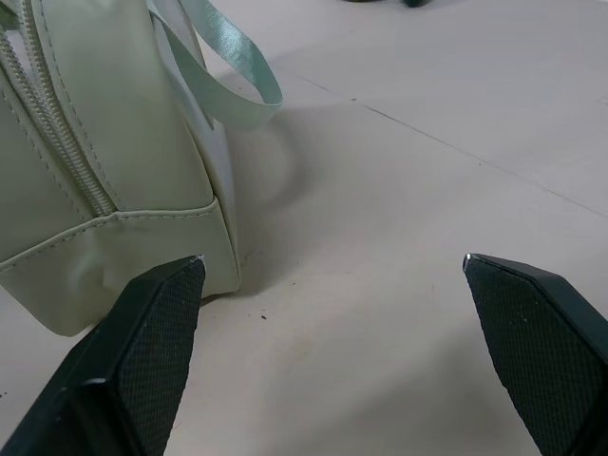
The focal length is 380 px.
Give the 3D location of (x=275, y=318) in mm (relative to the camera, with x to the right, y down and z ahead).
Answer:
(-11, 41, 169)

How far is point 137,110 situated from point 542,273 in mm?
125

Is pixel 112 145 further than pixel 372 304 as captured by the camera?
No

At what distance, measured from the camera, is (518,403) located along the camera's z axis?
79mm

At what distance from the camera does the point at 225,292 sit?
0.176m

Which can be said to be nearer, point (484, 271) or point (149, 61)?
point (484, 271)

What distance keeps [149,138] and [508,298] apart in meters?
0.118

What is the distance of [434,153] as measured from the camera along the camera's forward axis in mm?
245

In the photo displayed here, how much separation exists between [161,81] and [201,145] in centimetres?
2.5

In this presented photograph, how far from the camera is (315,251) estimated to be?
19.5 centimetres

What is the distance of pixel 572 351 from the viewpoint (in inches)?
2.48

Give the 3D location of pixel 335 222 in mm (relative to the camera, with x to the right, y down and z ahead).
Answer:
(20, -3, 207)

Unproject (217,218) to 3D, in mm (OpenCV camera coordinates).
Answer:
(-33, -4, 149)

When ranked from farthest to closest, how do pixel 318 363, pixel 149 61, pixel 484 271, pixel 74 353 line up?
pixel 318 363 → pixel 149 61 → pixel 484 271 → pixel 74 353

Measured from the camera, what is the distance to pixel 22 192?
0.126 meters

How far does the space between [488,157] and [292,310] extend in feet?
0.527

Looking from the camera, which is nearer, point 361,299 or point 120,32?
point 120,32

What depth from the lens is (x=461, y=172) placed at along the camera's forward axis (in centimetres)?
22.8

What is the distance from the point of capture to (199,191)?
14.2cm

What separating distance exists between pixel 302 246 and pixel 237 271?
0.043 metres

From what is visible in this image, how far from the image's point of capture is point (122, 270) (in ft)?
0.462

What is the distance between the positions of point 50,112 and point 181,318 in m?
0.078

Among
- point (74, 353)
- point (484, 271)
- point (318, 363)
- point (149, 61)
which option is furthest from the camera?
point (318, 363)
